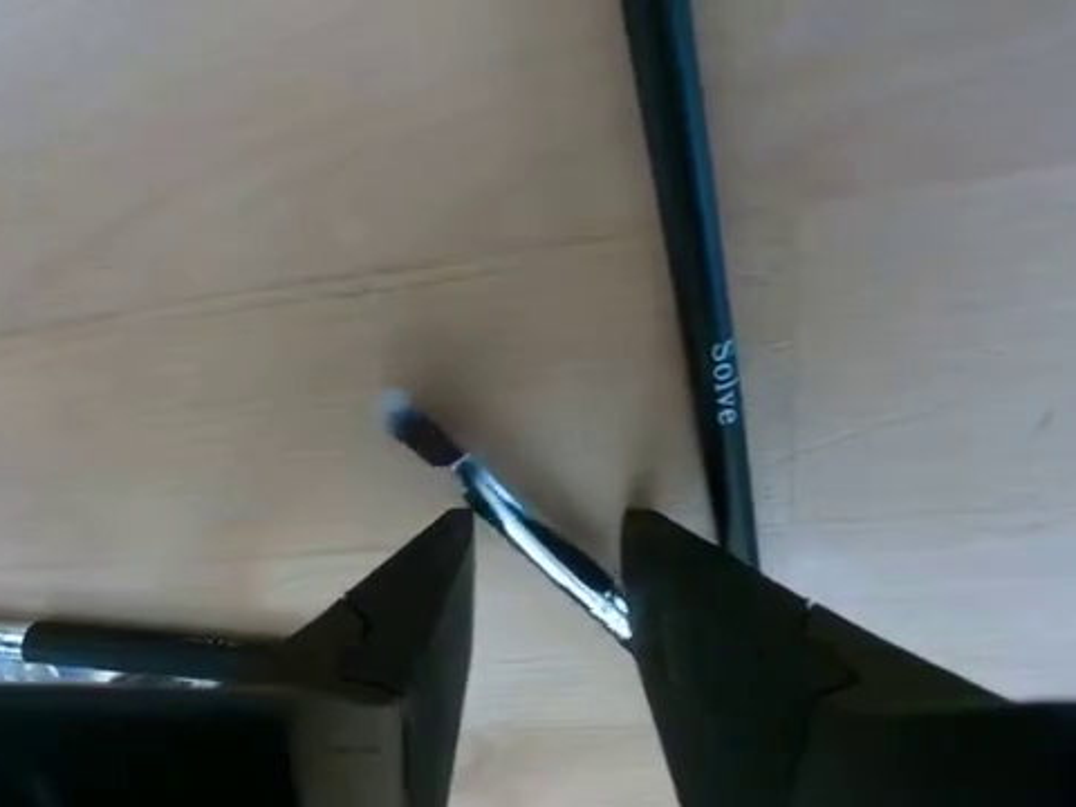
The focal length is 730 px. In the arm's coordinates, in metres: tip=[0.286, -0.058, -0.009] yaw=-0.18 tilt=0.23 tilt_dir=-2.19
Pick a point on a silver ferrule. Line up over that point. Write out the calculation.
Silver ferrule: at (487, 498)
Where the gripper would land: (527, 532)
Error right in the image: about -0.006 m
Error up in the image: about 0.005 m
Image right, in the arm's axes = (cos(yaw), sin(yaw)) = (cos(-0.18), sin(-0.18)) = (0.984, -0.179)
Image up, in the arm's axes = (-sin(yaw), cos(yaw)) = (0.179, 0.984)
Move = error right * image right + error up * image up = -0.006 * (0.984, -0.179) + 0.005 * (0.179, 0.984) = (-0.005, 0.006) m
New position = tip + move = (0.286, -0.058) + (-0.005, 0.006) = (0.281, -0.052) m
Distance to move = sqrt((-0.005)^2 + 0.006^2) = 0.008 m
Lined up to begin with (within 0.02 m)? 0.008 < 0.02, so yes
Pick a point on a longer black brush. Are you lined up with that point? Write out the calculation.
Longer black brush: at (698, 270)
Where the gripper would land: (527, 532)
Error right in the image: about 0.019 m
Error up in the image: about 0.043 m
Image right, in the arm's axes = (cos(yaw), sin(yaw)) = (cos(-0.18), sin(-0.18)) = (0.984, -0.179)
Image up, in the arm's axes = (-sin(yaw), cos(yaw)) = (0.179, 0.984)
Move = error right * image right + error up * image up = 0.019 * (0.984, -0.179) + 0.043 * (0.179, 0.984) = (0.026, 0.039) m
New position = tip + move = (0.286, -0.058) + (0.026, 0.039) = (0.312, -0.019) m
Distance to move = sqrt(0.026^2 + 0.039^2) = 0.047 m
Lined up (within 0.02 m)? 0.047 >= 0.02, so no
